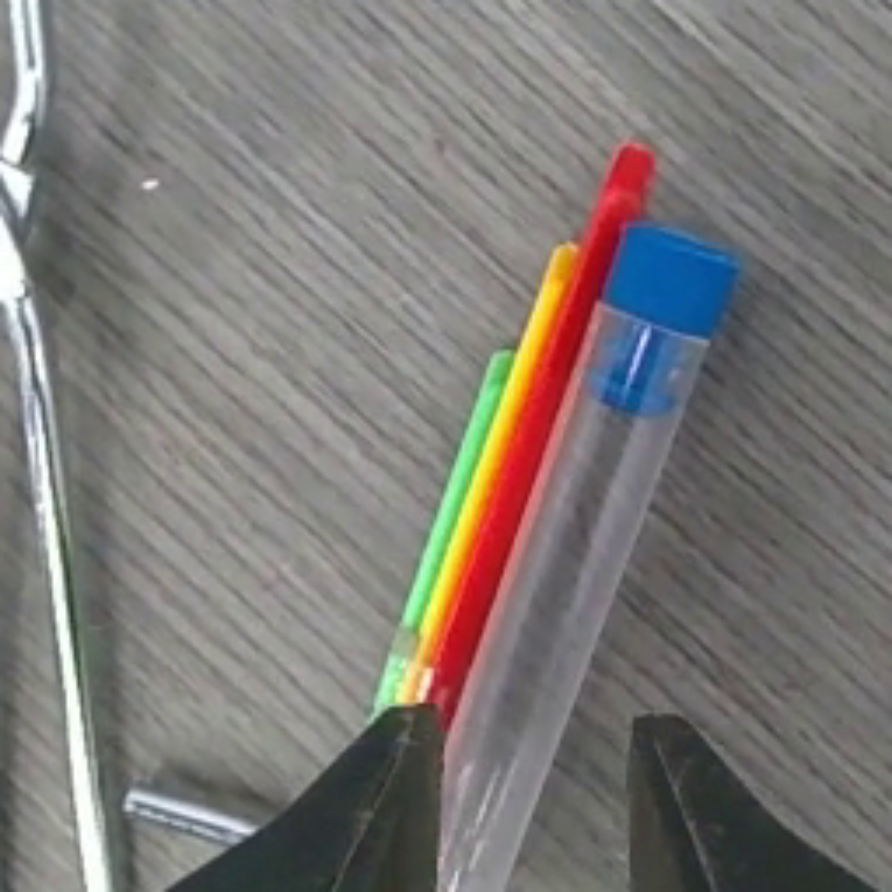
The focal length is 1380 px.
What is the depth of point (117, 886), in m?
0.18
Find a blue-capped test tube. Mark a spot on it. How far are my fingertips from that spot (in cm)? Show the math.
Where the fingertips would meet: pixel (531, 743), depth ≈ 14.9 cm
Blue-capped test tube: pixel (666, 299), depth ≈ 14.3 cm
Ahead = object depth - fingertip depth = 14.3 - 14.9 = -0.6 cm
Right of the fingertips ≈ 1.4 cm
Down from the fingertips ≈ -4.7 cm
Distance = √(ahead² + right² + down²) = √((-0.6)² + 1.4² + (-4.7)²) = 4.9 cm
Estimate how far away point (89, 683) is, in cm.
17.6
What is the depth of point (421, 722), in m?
0.14
